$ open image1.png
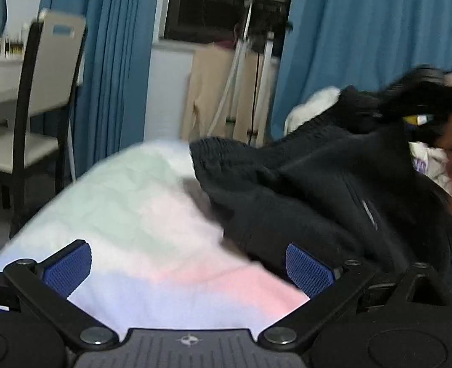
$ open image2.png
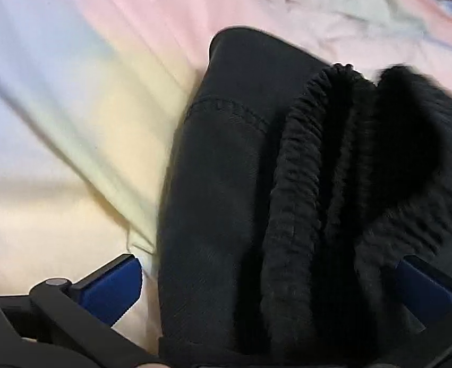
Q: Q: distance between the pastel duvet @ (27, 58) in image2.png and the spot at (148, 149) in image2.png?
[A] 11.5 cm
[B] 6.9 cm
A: [A]
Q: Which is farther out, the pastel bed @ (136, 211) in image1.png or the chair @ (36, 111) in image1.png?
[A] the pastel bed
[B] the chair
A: [B]
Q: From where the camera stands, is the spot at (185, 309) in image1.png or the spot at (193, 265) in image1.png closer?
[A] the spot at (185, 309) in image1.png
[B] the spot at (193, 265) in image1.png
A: [A]
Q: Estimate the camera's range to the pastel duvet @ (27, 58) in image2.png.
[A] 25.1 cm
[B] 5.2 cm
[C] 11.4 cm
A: [A]
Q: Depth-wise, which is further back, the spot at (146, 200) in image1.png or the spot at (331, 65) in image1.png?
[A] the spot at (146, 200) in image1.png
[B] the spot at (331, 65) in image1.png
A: [B]
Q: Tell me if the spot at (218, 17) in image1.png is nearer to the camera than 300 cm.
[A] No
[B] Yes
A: [B]
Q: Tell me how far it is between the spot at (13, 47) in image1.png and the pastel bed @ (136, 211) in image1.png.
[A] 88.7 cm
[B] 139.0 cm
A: [B]
